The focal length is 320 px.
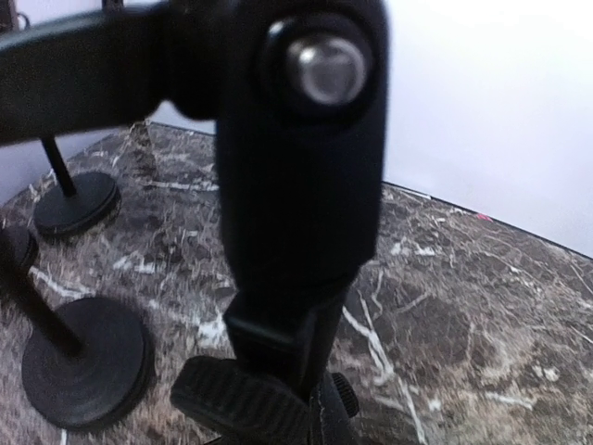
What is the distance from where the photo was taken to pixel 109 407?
0.493ft

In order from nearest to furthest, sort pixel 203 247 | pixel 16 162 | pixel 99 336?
pixel 99 336 → pixel 203 247 → pixel 16 162

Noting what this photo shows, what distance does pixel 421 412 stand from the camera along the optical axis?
164 millimetres

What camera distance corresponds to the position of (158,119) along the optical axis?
53.3 centimetres

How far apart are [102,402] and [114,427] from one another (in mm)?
20

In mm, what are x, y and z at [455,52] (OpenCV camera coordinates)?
(169, -172, 257)

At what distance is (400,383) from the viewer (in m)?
0.181

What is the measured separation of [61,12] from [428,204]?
0.609m

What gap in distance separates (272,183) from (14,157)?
1.738 feet

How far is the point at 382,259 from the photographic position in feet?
0.870

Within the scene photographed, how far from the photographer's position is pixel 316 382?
75 millimetres

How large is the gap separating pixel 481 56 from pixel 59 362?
444 mm

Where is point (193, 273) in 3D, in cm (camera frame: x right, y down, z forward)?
(-7.8, 4.1, 25.4)

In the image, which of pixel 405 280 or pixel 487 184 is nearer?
pixel 405 280

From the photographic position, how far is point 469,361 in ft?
0.616

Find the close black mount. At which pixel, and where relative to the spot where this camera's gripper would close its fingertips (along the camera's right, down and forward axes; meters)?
[296, 185], offset (0.001, -0.057, -0.049)

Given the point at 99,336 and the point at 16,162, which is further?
the point at 16,162

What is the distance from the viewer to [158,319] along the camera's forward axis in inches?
8.61
